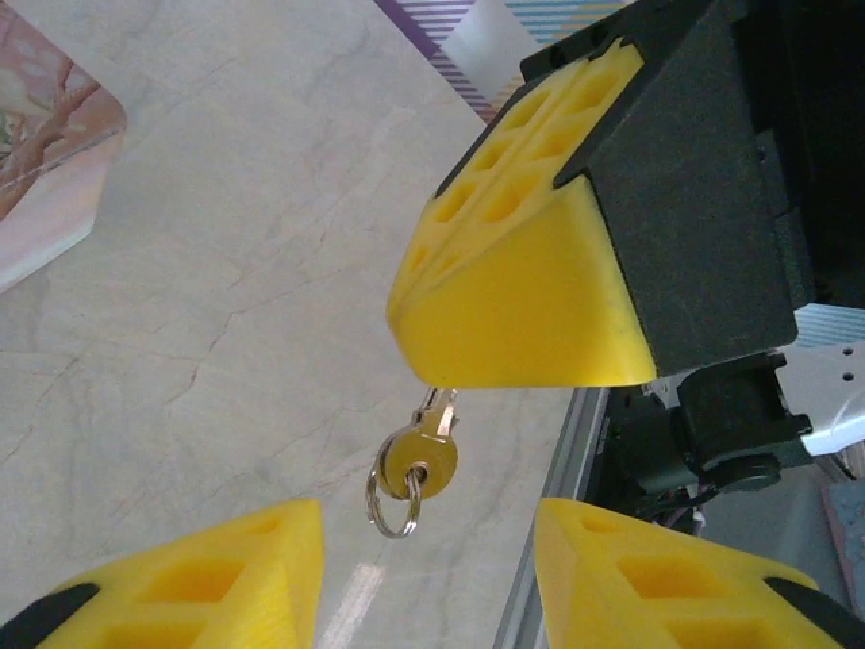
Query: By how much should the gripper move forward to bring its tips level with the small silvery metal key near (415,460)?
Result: 0.9 centimetres
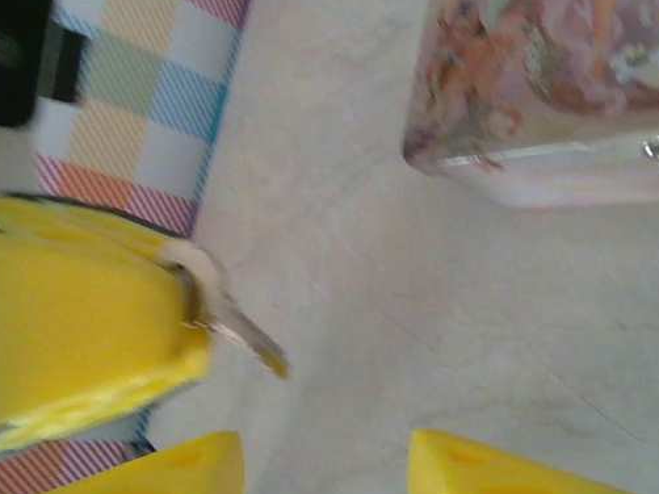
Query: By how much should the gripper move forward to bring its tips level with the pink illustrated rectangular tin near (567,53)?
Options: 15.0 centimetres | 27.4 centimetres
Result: 15.0 centimetres
